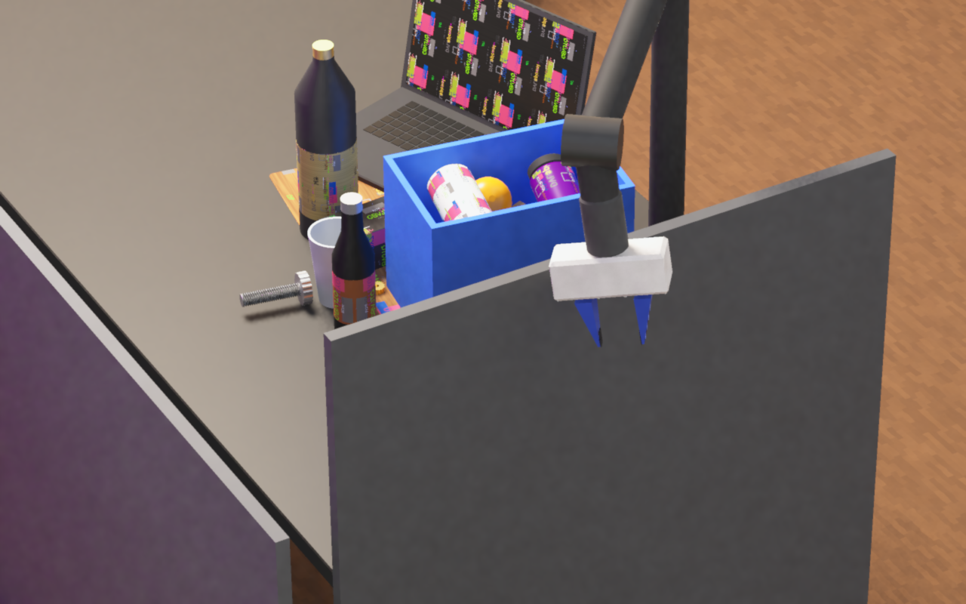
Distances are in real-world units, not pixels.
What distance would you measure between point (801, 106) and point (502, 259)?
6.655 feet

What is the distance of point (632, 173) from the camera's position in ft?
22.790

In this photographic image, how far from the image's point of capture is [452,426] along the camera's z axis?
4.804 m

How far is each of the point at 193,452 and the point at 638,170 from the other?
7.171ft

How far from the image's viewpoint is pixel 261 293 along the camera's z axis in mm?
5357

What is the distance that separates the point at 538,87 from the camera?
5676 millimetres

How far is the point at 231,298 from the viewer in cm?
540.2

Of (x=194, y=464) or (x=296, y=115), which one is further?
(x=296, y=115)

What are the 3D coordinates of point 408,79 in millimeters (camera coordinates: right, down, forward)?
(-115, -345, 5847)

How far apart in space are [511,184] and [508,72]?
36.3cm

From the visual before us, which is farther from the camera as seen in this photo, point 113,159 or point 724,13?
point 724,13

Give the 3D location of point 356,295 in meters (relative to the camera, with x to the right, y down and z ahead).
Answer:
(-0.176, -0.009, 5.244)

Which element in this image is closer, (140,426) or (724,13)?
(140,426)

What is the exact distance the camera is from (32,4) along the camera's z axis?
6.107m

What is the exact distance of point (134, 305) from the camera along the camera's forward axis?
538.9 centimetres

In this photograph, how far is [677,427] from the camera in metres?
5.016

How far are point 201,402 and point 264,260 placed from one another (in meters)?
0.359

